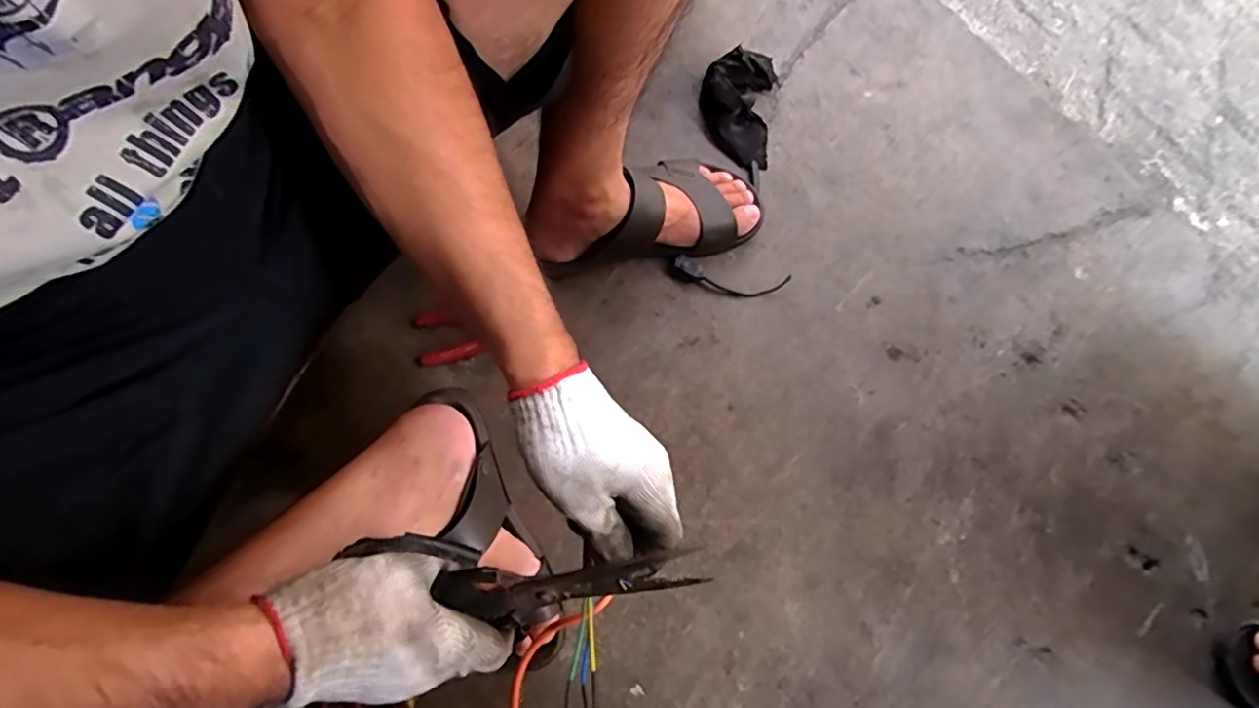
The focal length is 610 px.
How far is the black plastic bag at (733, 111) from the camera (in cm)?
66.6
